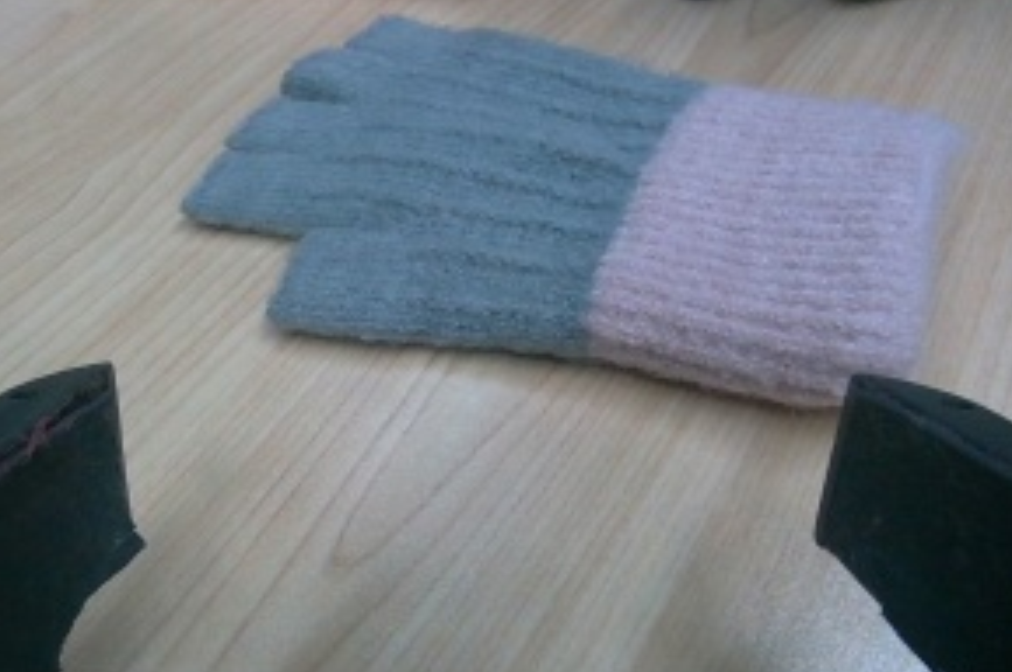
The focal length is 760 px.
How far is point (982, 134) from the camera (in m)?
0.174
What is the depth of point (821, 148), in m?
0.152
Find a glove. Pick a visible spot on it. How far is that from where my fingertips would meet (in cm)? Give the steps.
Where the fingertips would meet: pixel (467, 425), depth ≈ 11.4 cm
Glove: pixel (544, 201), depth ≈ 16.2 cm
Forward = object depth - fingertip depth = 16.2 - 11.4 = 4.8 cm
Right of the fingertips ≈ 2.1 cm
Down from the fingertips ≈ -4.5 cm
Straight-line distance = √(forward² + right² + down²) = √(4.8² + 2.1² + (-4.5)²) = 6.9 cm
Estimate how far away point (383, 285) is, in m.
0.158
